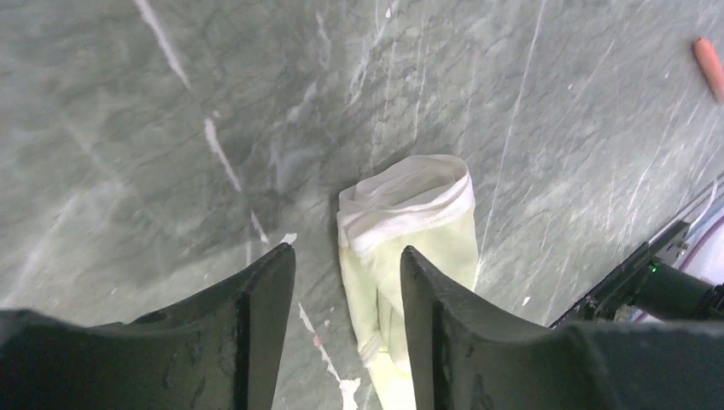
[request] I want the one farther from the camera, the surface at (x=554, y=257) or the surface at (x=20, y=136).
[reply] surface at (x=554, y=257)
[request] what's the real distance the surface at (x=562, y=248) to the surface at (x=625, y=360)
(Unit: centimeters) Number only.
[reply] 32.7
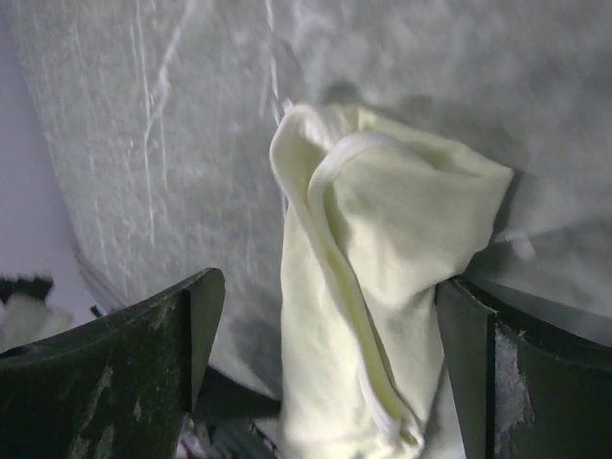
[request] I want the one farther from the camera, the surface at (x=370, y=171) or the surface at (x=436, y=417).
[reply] surface at (x=436, y=417)
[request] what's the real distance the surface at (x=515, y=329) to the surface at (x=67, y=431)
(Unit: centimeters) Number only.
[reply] 8.5
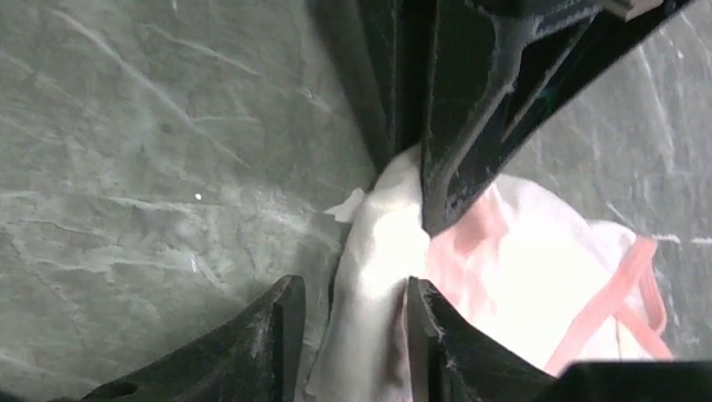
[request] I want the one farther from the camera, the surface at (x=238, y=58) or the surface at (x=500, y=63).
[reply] surface at (x=238, y=58)
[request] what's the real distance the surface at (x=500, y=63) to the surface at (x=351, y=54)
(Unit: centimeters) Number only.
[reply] 7.6
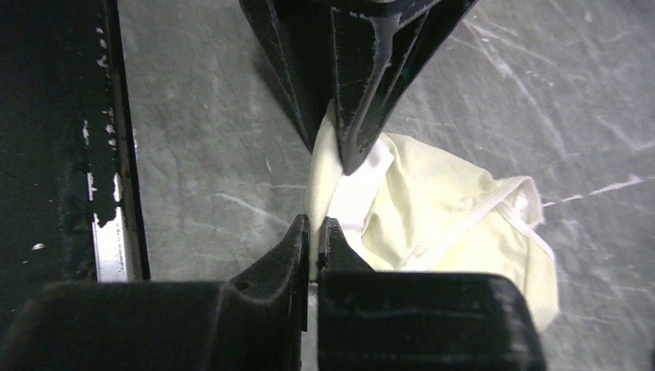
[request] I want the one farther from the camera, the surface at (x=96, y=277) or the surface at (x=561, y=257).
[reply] surface at (x=561, y=257)
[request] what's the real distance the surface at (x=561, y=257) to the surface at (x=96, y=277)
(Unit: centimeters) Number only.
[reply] 28.8
